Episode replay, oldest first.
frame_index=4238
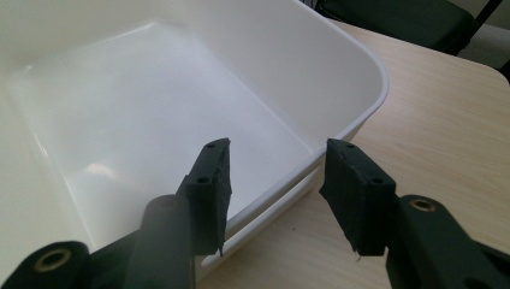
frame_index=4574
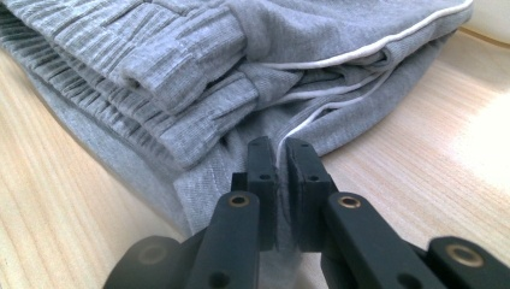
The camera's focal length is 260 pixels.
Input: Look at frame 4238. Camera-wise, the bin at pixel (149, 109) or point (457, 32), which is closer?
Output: The bin at pixel (149, 109).
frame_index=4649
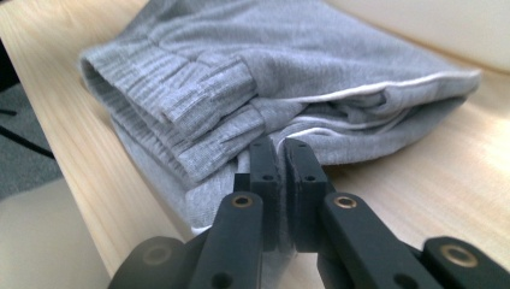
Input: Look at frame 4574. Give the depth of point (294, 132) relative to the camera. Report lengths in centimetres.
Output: Roughly 9.9 cm.
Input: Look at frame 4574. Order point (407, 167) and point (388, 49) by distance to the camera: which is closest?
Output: Point (388, 49).
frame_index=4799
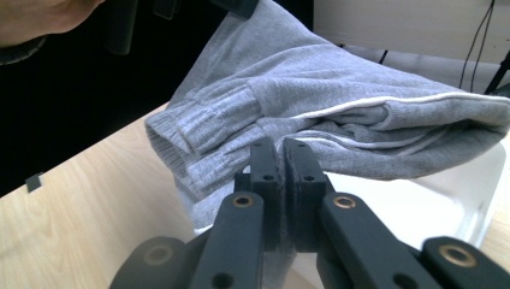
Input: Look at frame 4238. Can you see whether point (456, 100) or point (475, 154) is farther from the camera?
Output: Point (456, 100).
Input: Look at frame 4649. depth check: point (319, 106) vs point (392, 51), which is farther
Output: Point (392, 51).
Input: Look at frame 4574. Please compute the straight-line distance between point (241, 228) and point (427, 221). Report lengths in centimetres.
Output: Roughly 8.7 cm.
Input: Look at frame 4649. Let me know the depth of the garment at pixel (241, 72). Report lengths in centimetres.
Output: Roughly 12.8 cm.
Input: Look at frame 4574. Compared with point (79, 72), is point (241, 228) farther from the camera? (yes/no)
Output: No.
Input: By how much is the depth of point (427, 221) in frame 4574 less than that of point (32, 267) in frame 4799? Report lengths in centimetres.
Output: 22.7 cm.
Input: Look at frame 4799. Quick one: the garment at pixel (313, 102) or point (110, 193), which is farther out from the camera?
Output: Point (110, 193).
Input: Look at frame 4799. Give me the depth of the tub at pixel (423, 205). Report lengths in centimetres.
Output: Roughly 29.6 cm.
